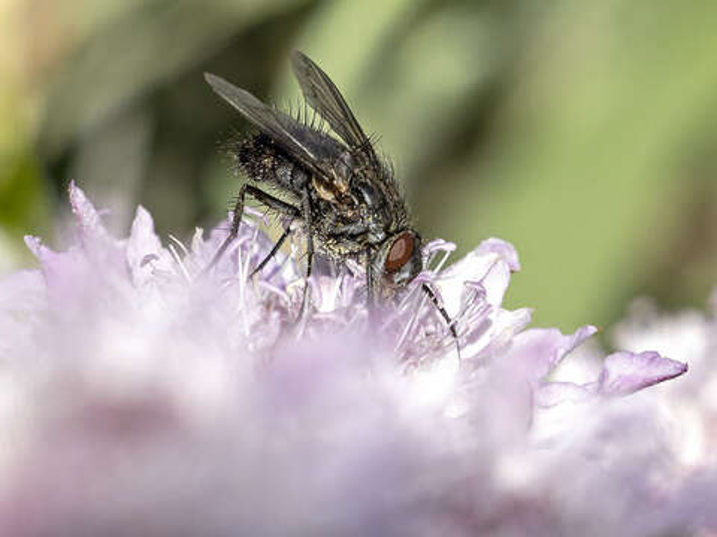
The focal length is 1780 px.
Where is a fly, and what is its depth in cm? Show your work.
Location: (324, 185)
Opposite edges: (214, 75), (456, 337)
Size in pixels = √((456 - 214)² + (337 - 75)²) = 357 px
True size ≈ 1.4 cm
Depth = focal length · true size / size in pixels = 1780 · 1.4 / 357 = 7.0 cm
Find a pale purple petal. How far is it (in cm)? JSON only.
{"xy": [637, 372], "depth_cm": 6.2}
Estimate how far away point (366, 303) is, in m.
0.066
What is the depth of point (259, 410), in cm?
4.8
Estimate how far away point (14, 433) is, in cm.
4.7
